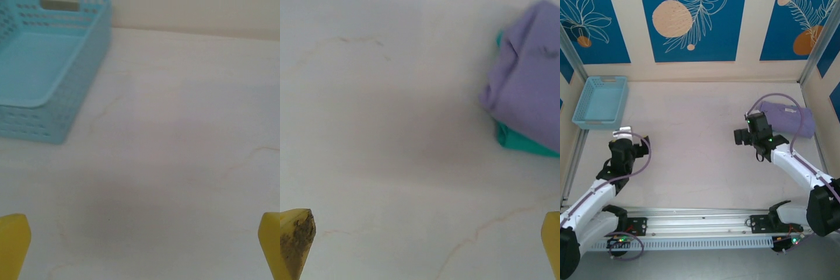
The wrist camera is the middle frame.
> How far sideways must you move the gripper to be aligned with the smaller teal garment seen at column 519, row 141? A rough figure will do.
Probably 9cm to the right.
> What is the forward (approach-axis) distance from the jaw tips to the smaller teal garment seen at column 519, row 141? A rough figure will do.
Close to 13cm.
